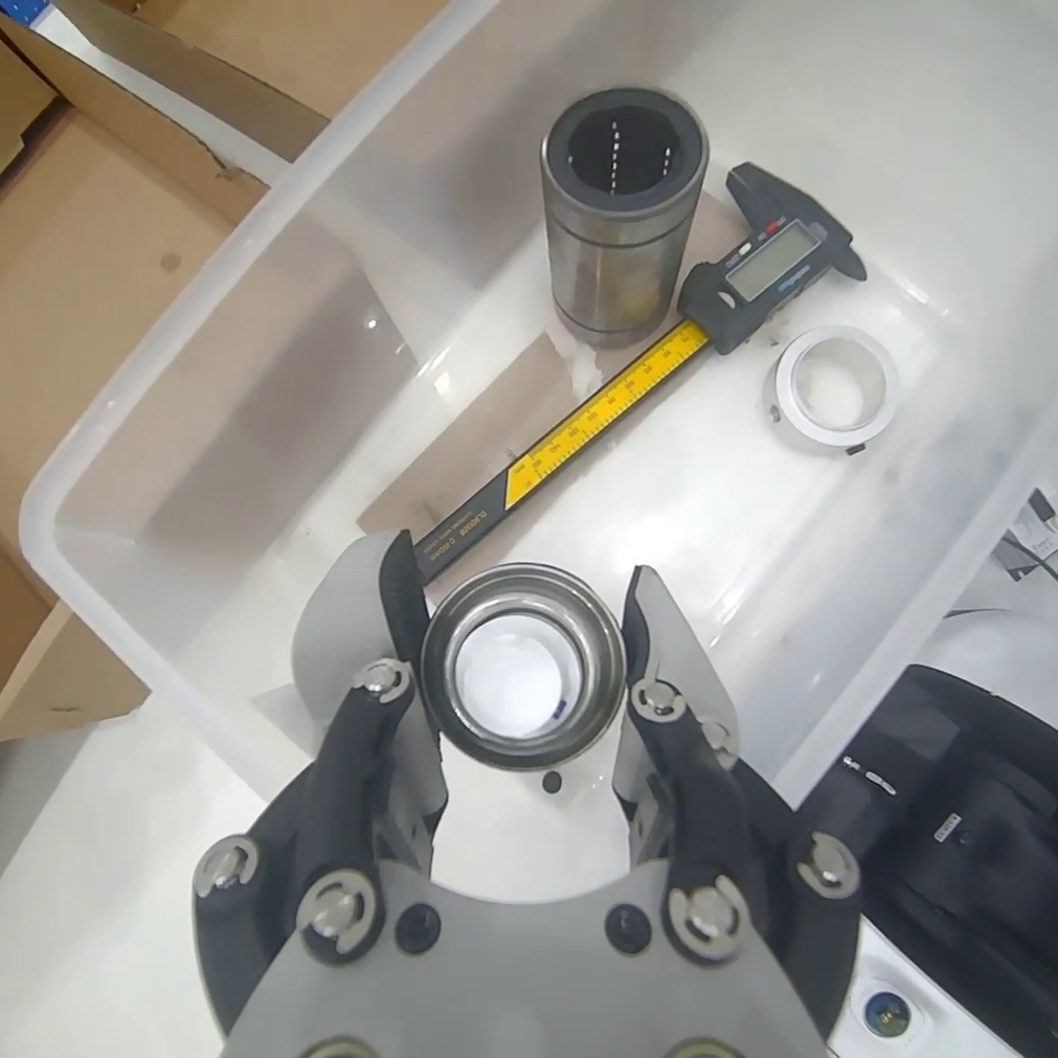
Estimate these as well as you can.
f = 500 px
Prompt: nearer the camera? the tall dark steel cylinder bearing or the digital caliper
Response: the tall dark steel cylinder bearing

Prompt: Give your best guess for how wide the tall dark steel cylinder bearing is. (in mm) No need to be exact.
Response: 49 millimeters

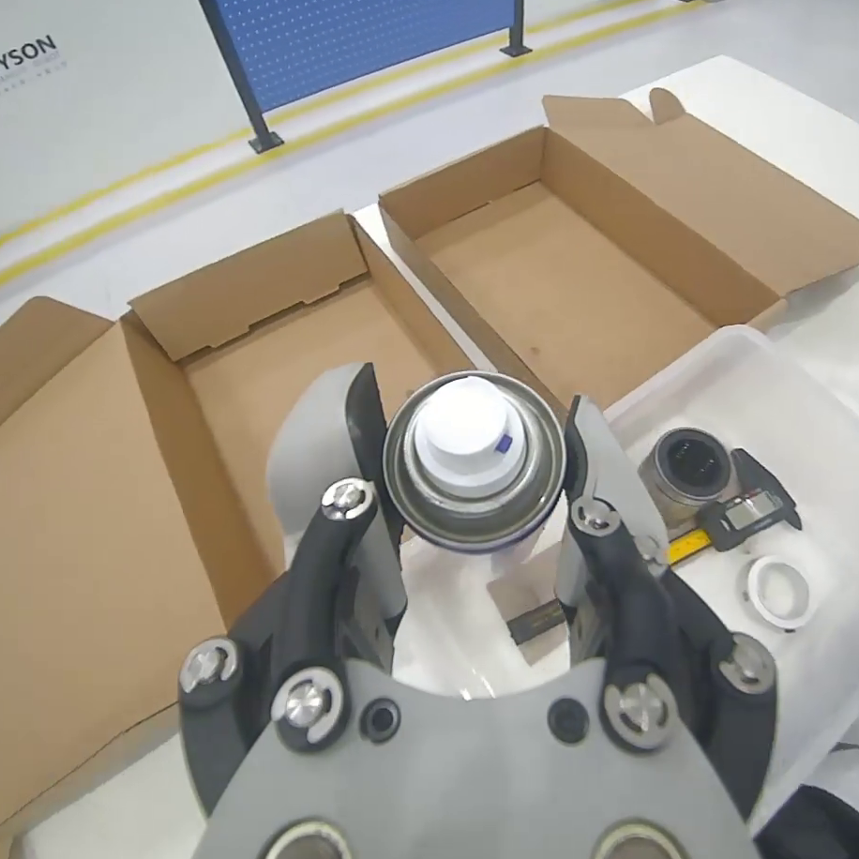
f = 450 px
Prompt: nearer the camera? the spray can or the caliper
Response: the spray can

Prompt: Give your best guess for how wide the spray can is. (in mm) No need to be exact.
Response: 46 millimeters

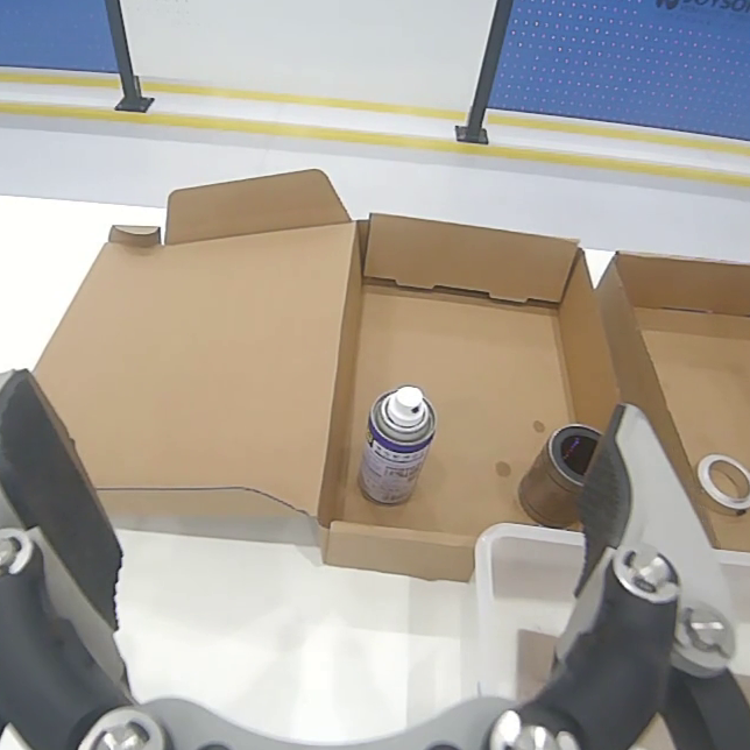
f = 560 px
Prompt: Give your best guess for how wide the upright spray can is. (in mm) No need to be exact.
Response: 40 millimeters

